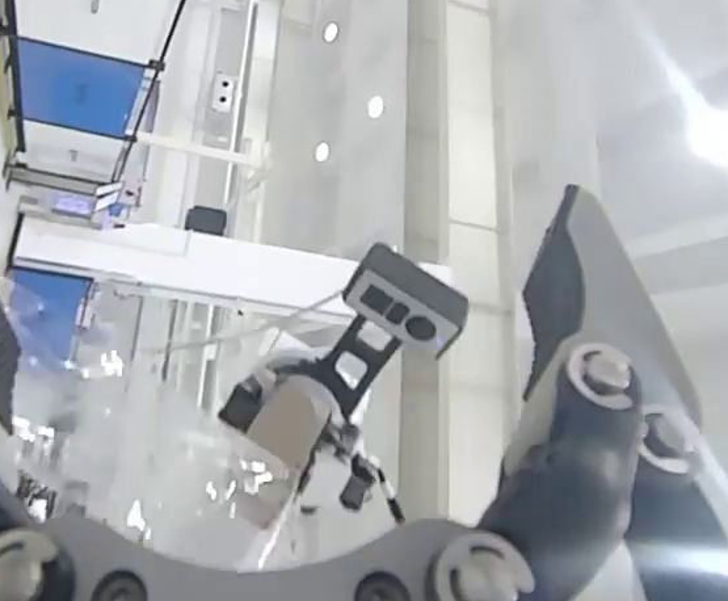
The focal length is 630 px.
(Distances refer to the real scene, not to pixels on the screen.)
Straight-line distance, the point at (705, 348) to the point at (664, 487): four hundred forty-four centimetres.
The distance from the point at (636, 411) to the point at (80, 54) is four hundred twenty-four centimetres.
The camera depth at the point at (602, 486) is eight centimetres.
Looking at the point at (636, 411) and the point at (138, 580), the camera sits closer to the point at (138, 580).
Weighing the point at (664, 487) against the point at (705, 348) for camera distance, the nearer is the point at (664, 487).
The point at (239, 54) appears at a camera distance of six hundred thirty-five centimetres.
